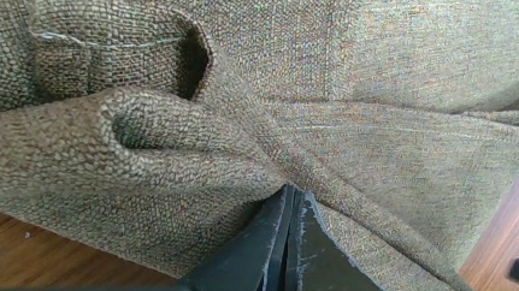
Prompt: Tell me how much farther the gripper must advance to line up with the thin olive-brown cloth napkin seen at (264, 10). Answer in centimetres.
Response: 3.4

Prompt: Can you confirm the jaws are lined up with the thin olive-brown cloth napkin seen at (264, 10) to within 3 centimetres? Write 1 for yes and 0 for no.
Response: 0

